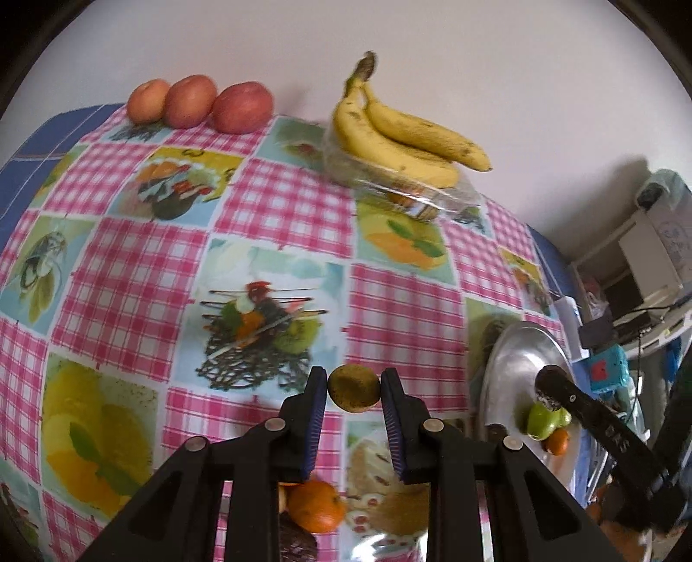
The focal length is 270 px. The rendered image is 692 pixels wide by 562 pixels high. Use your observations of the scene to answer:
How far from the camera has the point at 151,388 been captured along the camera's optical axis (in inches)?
5.31

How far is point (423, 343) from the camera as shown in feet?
0.746

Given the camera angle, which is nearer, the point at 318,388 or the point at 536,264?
the point at 318,388

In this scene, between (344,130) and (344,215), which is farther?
(344,215)

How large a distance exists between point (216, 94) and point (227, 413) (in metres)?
0.363

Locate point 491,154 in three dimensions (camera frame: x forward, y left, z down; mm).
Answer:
(355, -242, -255)

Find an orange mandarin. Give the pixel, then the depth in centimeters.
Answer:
[316,506], 11.9 centimeters

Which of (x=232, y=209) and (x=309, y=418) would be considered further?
(x=232, y=209)

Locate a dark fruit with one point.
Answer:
[296,541]

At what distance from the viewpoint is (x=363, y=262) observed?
23.6 cm

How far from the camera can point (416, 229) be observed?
0.292 meters

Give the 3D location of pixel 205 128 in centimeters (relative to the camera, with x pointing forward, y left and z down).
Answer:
(25.7, 19.2, -23.3)

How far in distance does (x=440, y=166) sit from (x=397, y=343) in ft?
0.664

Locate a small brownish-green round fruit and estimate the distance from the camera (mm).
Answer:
(354, 388), 114 mm

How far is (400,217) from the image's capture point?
0.293m

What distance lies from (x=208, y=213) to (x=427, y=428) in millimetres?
229

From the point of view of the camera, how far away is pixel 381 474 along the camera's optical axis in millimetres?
168

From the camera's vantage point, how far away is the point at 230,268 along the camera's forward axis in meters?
0.191

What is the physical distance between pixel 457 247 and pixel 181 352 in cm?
31.1

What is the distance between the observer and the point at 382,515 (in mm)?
152
